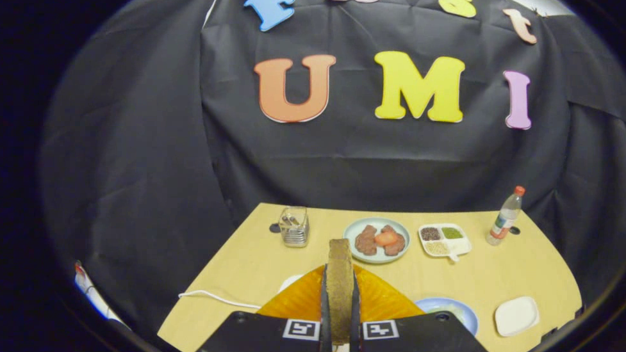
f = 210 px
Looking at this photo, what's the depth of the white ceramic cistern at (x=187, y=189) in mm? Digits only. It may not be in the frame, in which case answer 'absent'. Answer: absent
At which pixel can you see the wooden worktop, and how far away, in mm? It may not be in the frame, in which case answer 'absent'. Answer: (x=508, y=268), 327 mm
